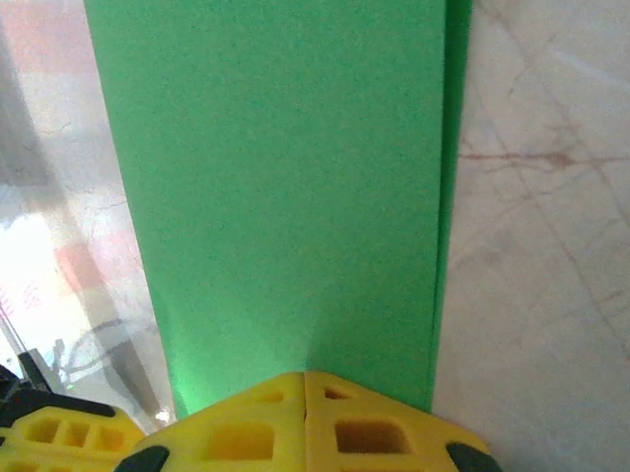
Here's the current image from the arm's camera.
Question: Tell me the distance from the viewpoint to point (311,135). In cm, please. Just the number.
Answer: 7.1

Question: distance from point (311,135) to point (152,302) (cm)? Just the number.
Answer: 9.8

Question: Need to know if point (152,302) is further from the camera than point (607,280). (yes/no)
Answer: yes

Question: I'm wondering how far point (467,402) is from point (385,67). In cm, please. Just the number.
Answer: 4.9

